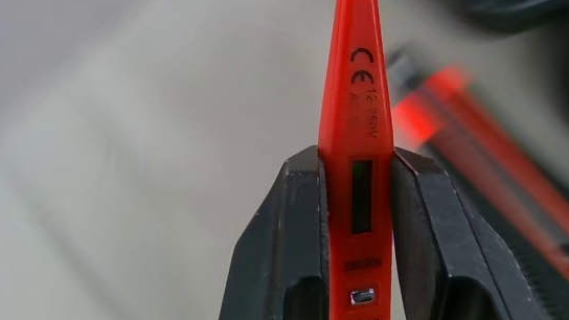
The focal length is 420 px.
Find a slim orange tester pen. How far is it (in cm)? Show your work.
Position in the image: (355, 95)
Opposite edges: (319, 132), (391, 132)
Apparent size = 391 - 319 = 72 px
Physical size ≈ 1.5 cm
Depth = focal length * physical size / apparent size = 420 * 1.5 / 72 = 8.8 cm
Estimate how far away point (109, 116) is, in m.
0.166
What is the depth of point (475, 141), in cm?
14.9
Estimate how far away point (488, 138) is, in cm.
14.9
